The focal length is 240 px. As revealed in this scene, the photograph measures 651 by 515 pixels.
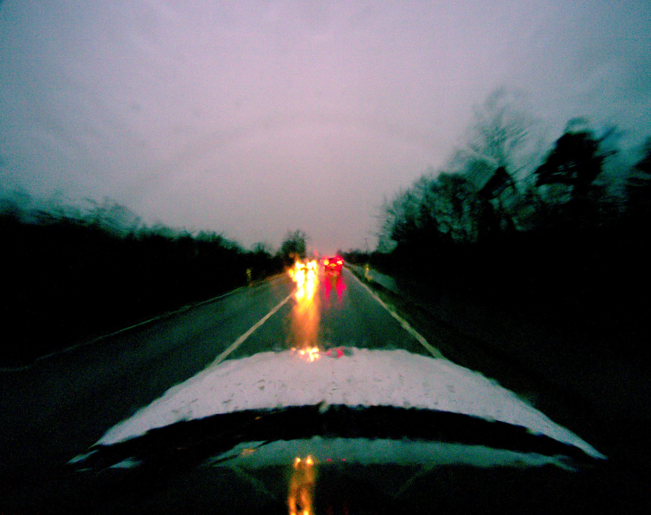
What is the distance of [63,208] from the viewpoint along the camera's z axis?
1820 cm

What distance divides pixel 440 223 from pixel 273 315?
62.4 ft

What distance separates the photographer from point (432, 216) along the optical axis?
75.1 ft

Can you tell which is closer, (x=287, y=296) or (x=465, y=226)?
(x=287, y=296)

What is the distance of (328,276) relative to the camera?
21.0 m

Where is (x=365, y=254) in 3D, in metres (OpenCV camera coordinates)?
(7.30, -0.23, 50.52)

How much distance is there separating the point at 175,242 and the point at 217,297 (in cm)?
3174

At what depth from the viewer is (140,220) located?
28209mm

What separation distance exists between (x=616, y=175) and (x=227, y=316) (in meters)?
39.2

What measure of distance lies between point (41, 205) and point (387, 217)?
134 ft

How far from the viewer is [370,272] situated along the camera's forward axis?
56.1 ft

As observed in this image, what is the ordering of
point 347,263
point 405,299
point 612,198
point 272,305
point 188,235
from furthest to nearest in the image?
point 188,235
point 612,198
point 347,263
point 405,299
point 272,305

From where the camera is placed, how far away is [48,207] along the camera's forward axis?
18870 mm

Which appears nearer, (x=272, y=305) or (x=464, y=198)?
(x=272, y=305)

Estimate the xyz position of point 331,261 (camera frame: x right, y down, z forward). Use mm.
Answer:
(143, 443, 20973)

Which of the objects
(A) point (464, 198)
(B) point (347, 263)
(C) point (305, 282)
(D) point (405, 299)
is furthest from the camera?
(B) point (347, 263)

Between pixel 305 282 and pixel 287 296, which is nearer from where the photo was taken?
pixel 287 296

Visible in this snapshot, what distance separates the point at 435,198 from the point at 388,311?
788 inches

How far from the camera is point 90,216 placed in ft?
63.6

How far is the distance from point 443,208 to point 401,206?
380 inches

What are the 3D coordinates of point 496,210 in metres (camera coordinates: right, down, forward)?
(11.81, -3.18, 17.31)

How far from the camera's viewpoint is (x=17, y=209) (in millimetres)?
14687

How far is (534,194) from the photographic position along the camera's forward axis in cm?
1546
